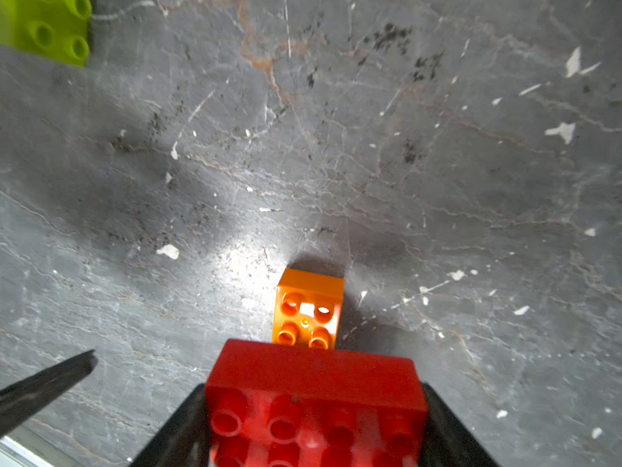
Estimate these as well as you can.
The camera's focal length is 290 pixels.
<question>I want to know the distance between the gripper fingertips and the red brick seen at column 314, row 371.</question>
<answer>Around 1.3 cm to the red brick seen at column 314, row 371.</answer>
